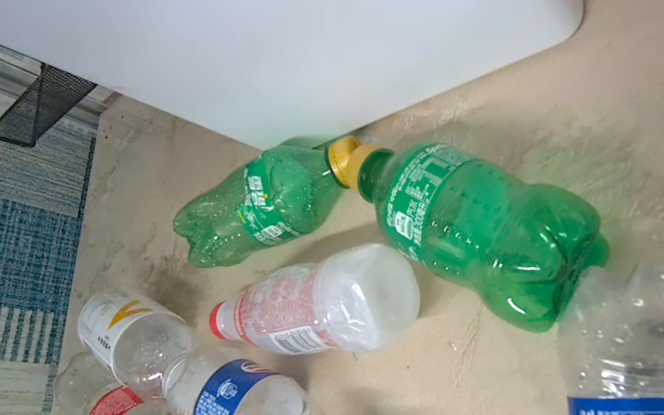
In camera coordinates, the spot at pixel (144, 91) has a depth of thirty-five centimetres.
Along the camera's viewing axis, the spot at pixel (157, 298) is fifty-six centimetres out.
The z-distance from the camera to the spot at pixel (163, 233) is fifty-nine centimetres.
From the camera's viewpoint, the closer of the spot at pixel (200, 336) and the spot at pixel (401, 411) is the spot at pixel (401, 411).
